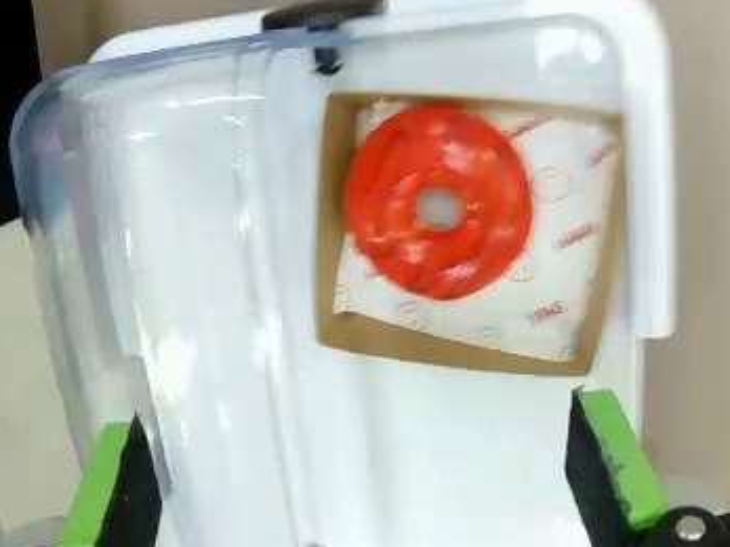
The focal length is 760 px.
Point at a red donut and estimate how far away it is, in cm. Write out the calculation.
Position in the image: (438, 148)
Endpoints: (371, 133), (505, 266)
Span in pixels = sqrt((505 - 371)**2 + (266 - 133)**2) = 189 px
Physical span ~ 9.0 cm
Depth = focal length * physical span / span in pixels = 760 * 9.0 / 189 = 36.2 cm
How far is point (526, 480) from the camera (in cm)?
40.4
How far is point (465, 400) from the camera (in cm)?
40.3
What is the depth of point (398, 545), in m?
0.43
